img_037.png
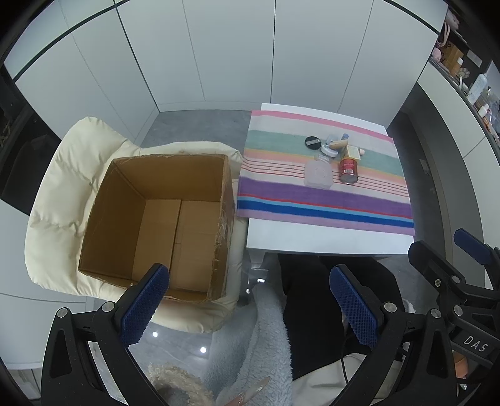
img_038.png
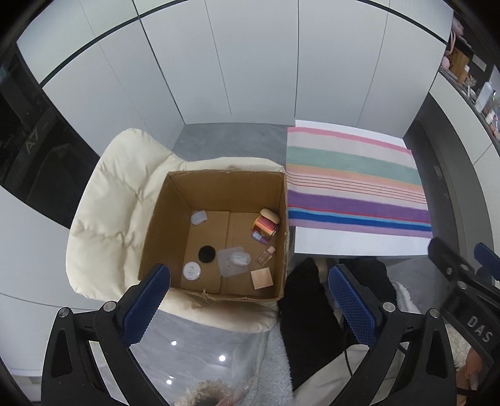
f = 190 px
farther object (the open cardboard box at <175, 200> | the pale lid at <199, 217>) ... pale lid
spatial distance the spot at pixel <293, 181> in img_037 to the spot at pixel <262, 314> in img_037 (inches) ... 14.2
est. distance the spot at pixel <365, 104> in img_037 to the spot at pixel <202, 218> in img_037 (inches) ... 48.4
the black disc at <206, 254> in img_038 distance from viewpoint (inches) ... 22.2
